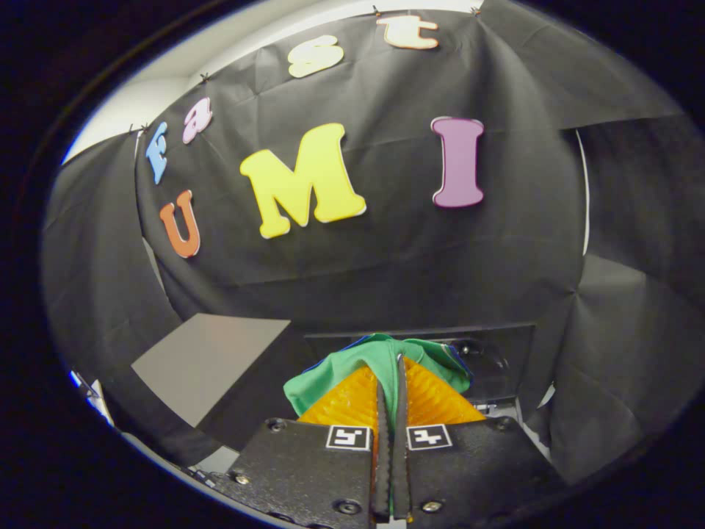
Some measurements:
the grey flat panel at x=208, y=363 distance to camera: 12.9 inches.
spatial distance the square black-and-white marker at x=349, y=437 to the grey flat panel at x=208, y=363: 15.8 inches.
direct distance the black booth wall at x=395, y=257–the spot at x=486, y=183: 13.9 inches.
farther from viewpoint the square black-and-white marker at x=349, y=437 vs the spot at x=399, y=178: The spot at x=399, y=178.
measured depth of the black booth wall at x=395, y=257: 26.4 inches.
farther from camera (the spot at x=251, y=354 vs the spot at x=551, y=223): The spot at x=551, y=223.
distance from camera to the spot at x=438, y=193: 22.3 inches.
distance camera to the spot at x=486, y=183: 20.5 inches.
